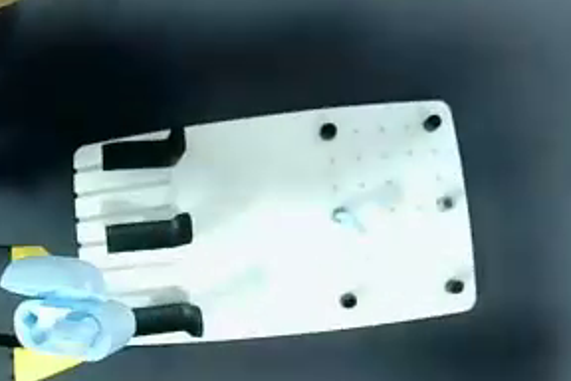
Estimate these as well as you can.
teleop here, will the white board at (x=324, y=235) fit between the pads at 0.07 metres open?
no
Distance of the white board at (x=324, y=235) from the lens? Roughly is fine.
12 inches
